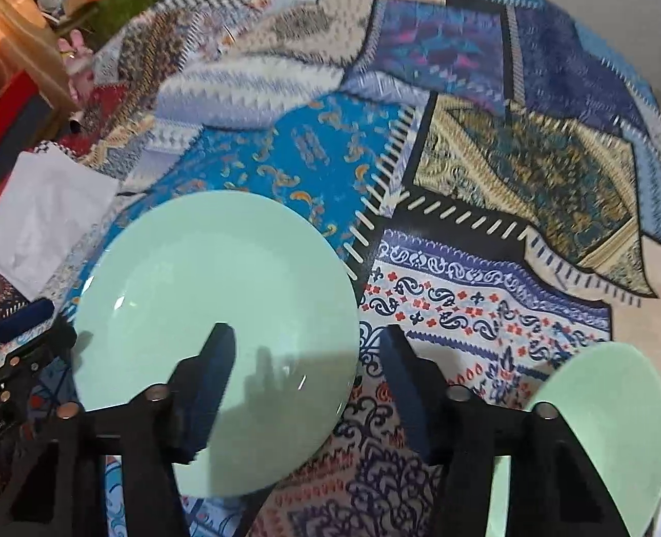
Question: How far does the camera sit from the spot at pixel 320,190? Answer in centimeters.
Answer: It's roughly 19.5 cm from the lens.

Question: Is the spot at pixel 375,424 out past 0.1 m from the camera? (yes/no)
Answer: yes

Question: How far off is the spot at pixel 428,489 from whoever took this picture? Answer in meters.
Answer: About 0.117 m.

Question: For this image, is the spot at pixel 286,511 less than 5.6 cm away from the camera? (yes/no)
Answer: no

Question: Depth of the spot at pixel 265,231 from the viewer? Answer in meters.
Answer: Roughly 0.183 m.

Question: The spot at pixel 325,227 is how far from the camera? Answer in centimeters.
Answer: Close to 18.4 cm.

